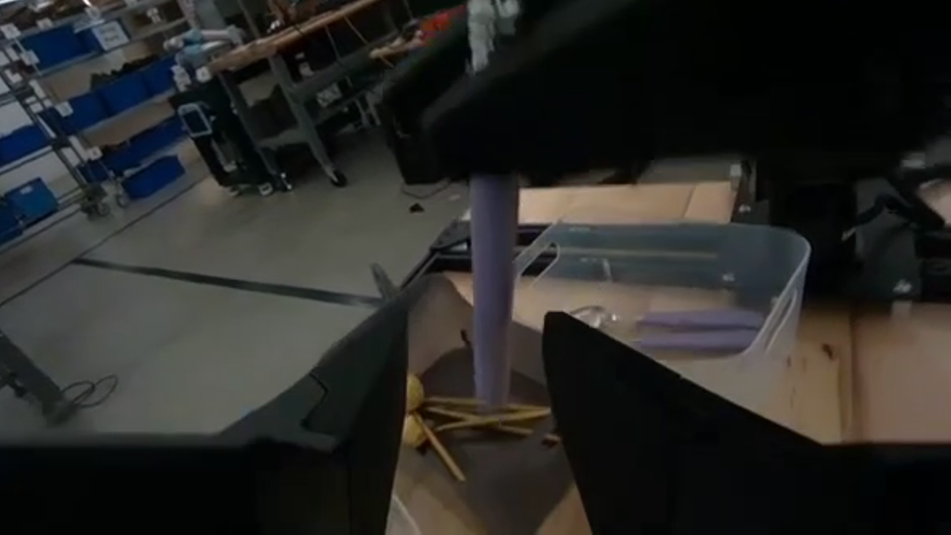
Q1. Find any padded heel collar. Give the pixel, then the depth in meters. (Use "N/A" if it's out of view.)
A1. N/A

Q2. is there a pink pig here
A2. No.

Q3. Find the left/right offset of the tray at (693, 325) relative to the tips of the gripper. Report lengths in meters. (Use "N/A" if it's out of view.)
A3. right by 0.193

